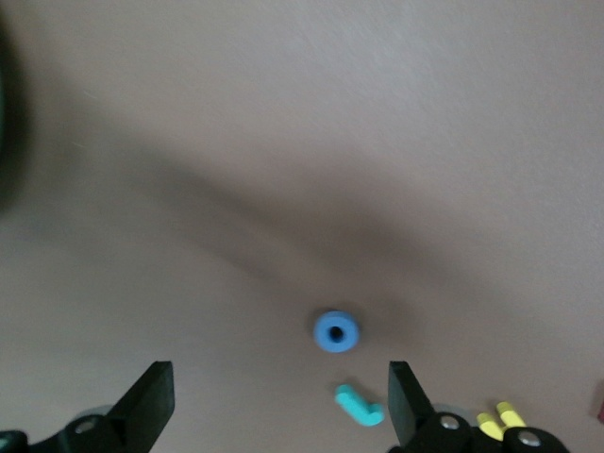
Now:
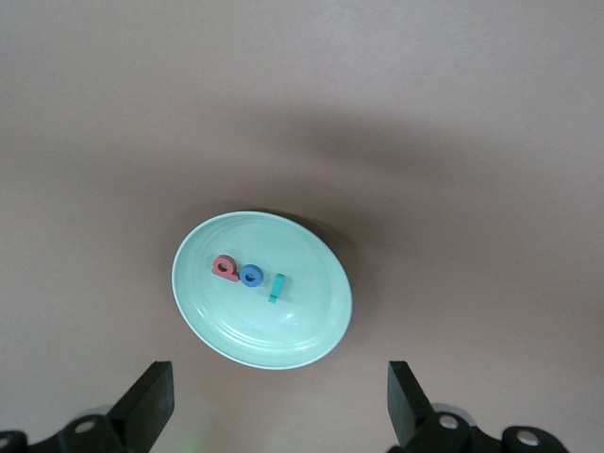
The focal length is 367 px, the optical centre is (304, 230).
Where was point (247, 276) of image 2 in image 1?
out of view
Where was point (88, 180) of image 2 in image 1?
out of view
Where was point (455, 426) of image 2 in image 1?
on the gripper
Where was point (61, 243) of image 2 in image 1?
out of view
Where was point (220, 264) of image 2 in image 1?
out of view
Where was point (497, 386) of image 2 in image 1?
[250, 388]
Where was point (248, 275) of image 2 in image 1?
out of view
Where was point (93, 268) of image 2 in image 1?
out of view
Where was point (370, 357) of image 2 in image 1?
[52, 280]
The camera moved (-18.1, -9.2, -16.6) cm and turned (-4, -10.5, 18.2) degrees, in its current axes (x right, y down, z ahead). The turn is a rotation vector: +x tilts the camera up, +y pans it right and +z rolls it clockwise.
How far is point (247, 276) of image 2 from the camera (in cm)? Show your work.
In image 1: out of view, so can't triangulate
Estimated depth ≈ 40.8 cm
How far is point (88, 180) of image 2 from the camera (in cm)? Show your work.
In image 1: out of view, so can't triangulate
Estimated depth ≈ 40.0 cm
